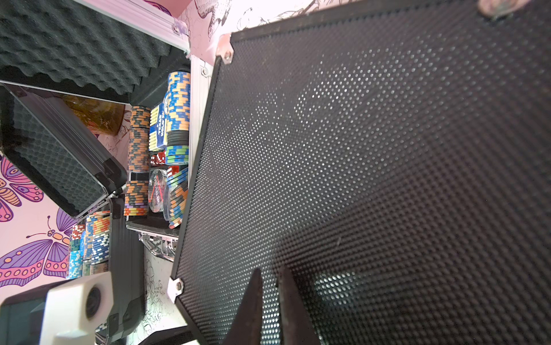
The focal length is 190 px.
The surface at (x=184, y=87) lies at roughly 9.3 in from the camera.
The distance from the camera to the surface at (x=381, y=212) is 2.9 in.
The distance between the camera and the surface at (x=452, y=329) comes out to 2.4 in.
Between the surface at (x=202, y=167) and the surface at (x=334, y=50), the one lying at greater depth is the surface at (x=202, y=167).
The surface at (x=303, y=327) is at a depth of 2.4 in.
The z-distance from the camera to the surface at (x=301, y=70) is 4.0 in.
